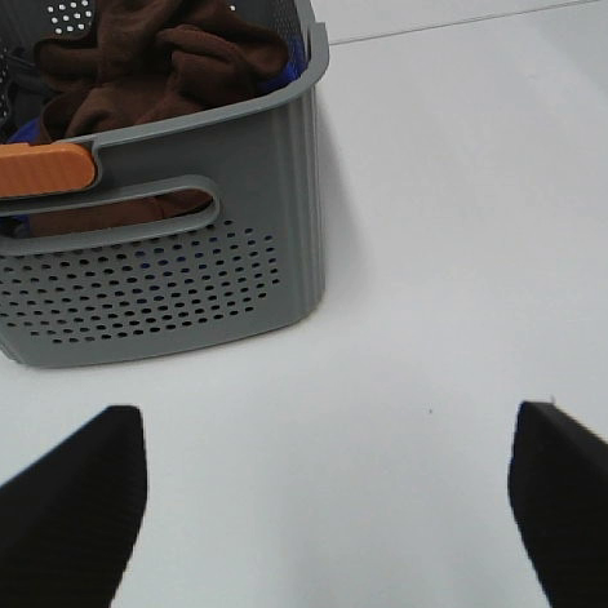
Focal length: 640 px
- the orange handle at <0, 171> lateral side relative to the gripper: Left.
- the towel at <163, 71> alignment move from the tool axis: Left 0.111 m and up 0.050 m.
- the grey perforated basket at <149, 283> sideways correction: Left 0.100 m.
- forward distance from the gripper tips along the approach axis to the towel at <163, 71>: 0.379 m.
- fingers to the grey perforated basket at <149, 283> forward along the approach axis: 0.246 m.
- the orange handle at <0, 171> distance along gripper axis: 0.184 m.
